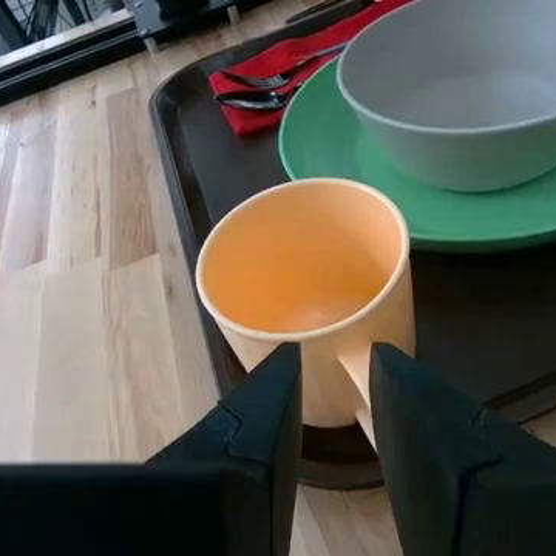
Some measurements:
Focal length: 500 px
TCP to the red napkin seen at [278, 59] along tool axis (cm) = 43.7
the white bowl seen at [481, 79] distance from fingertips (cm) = 34.0
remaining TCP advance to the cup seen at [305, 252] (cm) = 14.3
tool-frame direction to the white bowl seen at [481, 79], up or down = up
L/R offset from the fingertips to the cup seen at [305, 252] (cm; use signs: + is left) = 0.7
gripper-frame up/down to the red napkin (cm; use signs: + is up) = 9.4
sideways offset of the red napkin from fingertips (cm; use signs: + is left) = 3.0
